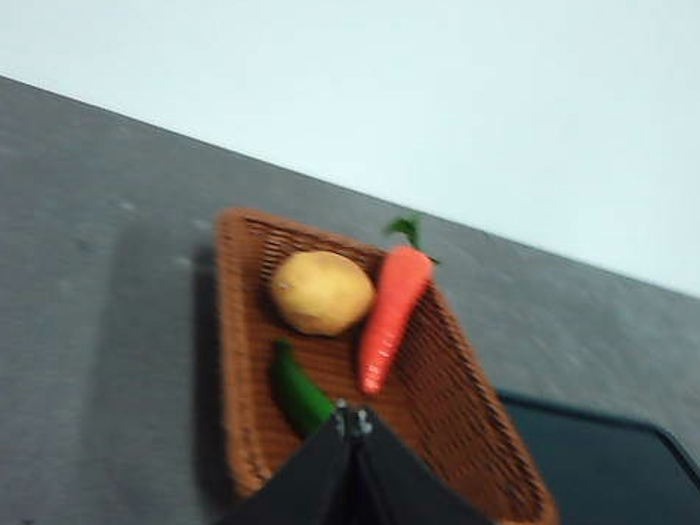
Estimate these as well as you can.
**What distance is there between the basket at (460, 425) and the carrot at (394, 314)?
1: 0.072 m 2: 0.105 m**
2

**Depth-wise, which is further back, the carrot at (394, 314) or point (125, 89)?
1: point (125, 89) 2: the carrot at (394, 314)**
1

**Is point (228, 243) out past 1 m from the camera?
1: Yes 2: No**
2

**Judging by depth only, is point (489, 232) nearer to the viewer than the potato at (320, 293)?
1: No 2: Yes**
1

